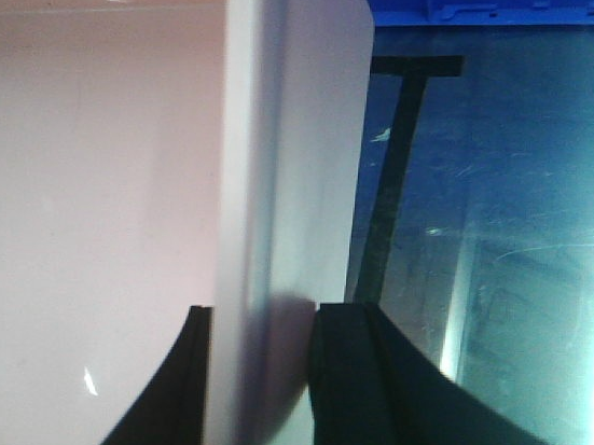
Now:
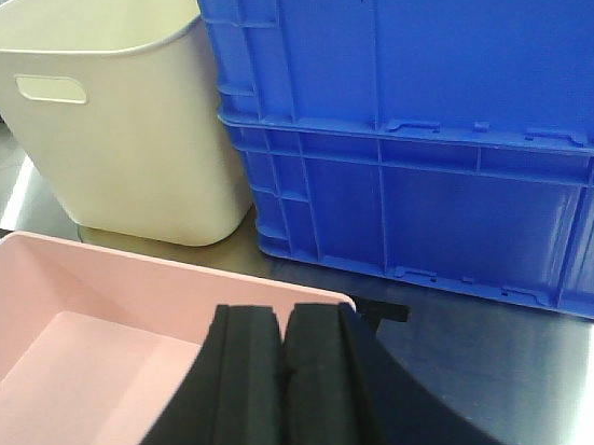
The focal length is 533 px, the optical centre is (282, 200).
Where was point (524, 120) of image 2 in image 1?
out of view
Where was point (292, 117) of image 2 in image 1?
out of view
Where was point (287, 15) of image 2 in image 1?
out of view
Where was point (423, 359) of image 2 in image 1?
[484, 115]
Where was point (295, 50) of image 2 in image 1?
out of view
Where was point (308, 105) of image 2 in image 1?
out of view
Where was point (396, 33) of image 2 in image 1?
out of view
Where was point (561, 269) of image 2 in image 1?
out of view
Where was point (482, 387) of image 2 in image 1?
[564, 135]
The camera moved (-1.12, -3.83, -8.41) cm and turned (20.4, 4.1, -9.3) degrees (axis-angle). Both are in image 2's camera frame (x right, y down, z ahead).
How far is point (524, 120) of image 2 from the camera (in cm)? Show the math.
In image 1: out of view, so can't triangulate
Estimated depth ≈ 34.4 cm
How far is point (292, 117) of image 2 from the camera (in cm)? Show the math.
In image 1: out of view, so can't triangulate
Estimated depth ≈ 40.8 cm
